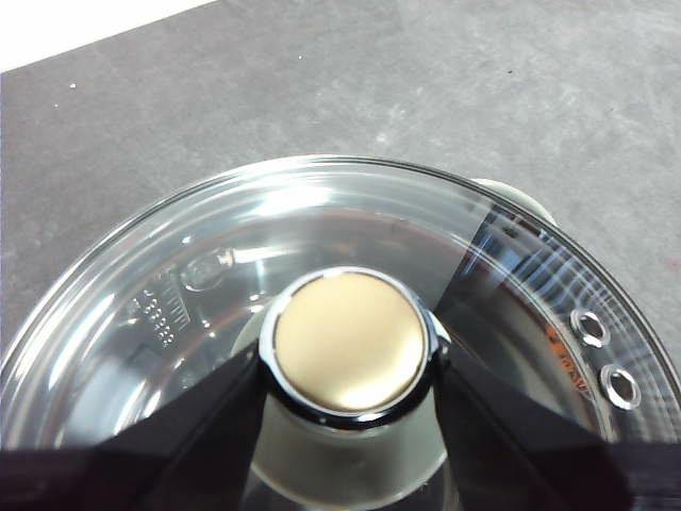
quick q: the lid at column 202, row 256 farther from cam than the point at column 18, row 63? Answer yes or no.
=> no
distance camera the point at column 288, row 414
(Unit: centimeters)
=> 11.0 cm
